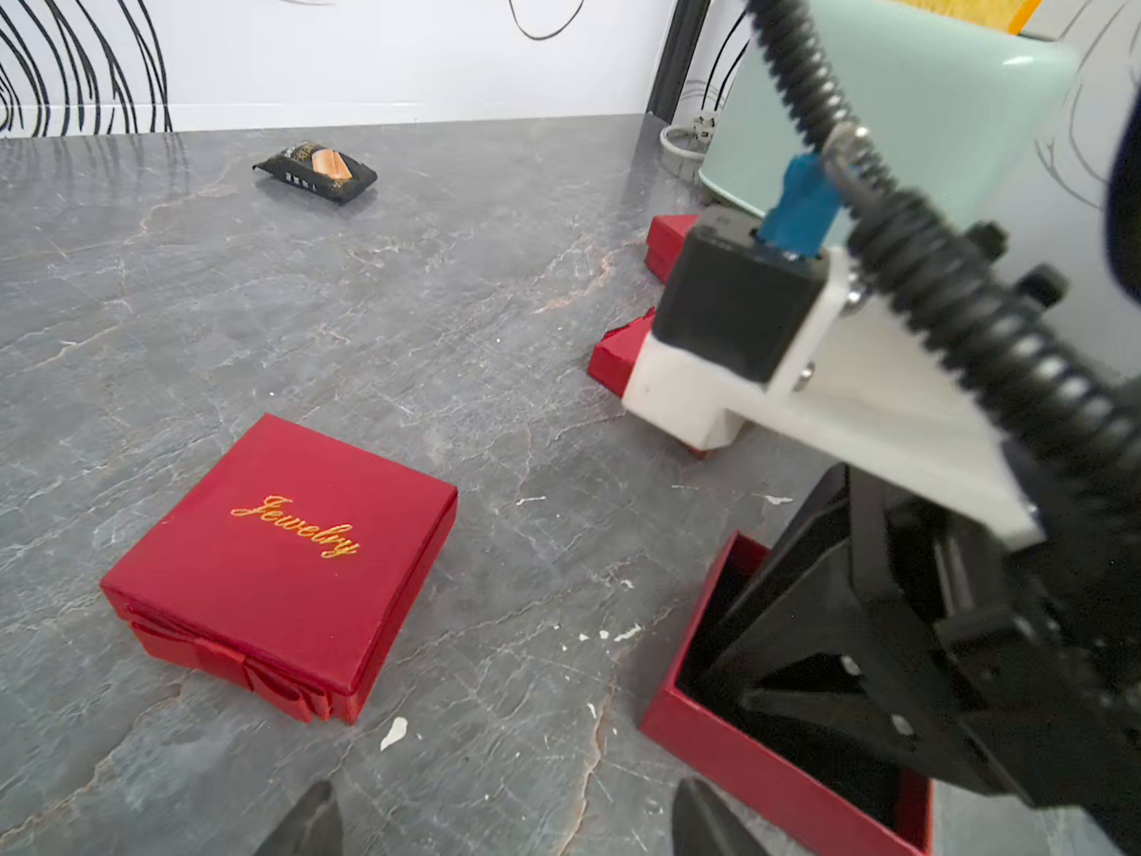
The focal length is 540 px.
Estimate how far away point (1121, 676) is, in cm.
10.8
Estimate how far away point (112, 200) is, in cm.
37.5
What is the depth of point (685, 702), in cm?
17.7
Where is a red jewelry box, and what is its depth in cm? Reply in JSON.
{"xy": [264, 589], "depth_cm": 17.2}
